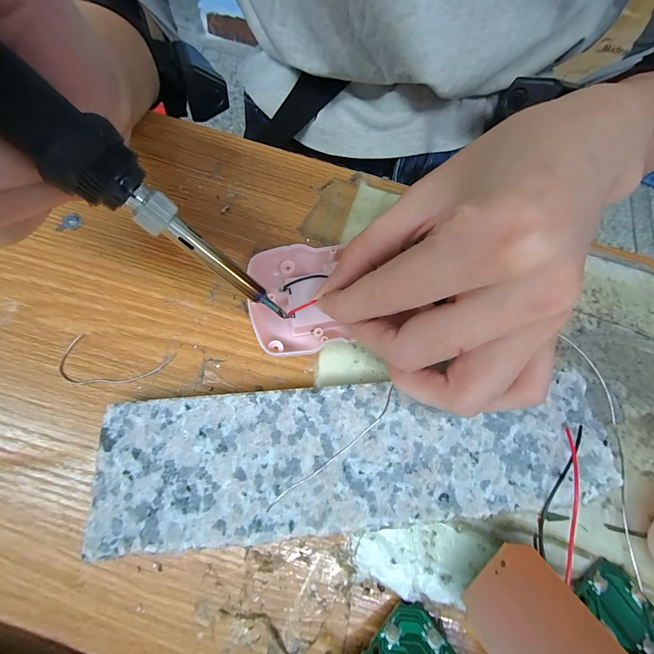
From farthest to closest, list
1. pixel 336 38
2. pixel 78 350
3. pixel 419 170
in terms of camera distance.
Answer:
pixel 419 170 → pixel 336 38 → pixel 78 350

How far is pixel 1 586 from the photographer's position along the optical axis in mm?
110

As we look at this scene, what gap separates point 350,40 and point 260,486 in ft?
0.859

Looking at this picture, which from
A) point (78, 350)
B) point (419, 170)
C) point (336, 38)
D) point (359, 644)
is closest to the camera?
point (359, 644)

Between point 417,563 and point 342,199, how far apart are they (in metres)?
0.186

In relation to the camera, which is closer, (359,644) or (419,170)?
(359,644)

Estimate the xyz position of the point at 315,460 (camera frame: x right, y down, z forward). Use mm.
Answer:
(-5, 54, 116)

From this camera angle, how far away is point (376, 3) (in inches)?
5.82

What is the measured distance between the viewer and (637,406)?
0.485ft

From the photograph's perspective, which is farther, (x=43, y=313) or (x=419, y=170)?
(x=419, y=170)

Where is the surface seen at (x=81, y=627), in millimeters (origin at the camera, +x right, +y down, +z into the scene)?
(-93, 114, 108)

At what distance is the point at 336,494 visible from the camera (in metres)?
0.113

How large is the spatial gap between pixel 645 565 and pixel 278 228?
0.235m

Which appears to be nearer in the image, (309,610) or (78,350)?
(309,610)

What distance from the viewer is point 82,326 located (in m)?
0.143

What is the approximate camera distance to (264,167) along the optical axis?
180mm

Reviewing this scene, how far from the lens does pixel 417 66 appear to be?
0.556 ft

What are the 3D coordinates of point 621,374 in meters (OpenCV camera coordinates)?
(0.157, 0.025, 0.152)

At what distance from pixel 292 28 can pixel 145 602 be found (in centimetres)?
31.6

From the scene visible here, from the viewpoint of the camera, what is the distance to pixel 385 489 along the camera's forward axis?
0.114 m

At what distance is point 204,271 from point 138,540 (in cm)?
12.0

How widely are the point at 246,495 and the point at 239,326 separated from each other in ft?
0.252

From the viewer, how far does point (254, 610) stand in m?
0.113
